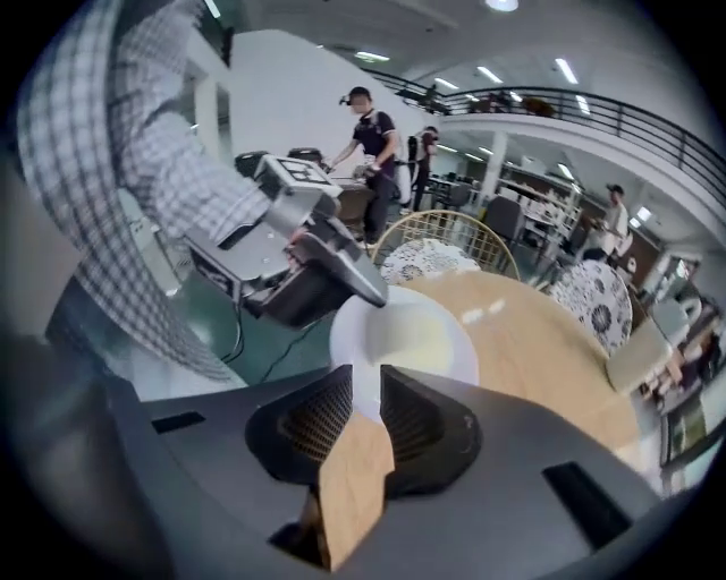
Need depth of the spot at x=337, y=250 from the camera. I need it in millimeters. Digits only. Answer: 146
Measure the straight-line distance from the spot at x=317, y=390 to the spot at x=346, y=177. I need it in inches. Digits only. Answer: 144.5
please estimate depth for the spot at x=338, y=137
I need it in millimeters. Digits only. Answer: 2482
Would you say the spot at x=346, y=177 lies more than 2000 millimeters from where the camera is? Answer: Yes
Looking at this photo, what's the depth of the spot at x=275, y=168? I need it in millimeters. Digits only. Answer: 129
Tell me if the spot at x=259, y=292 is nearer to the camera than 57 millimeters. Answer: No
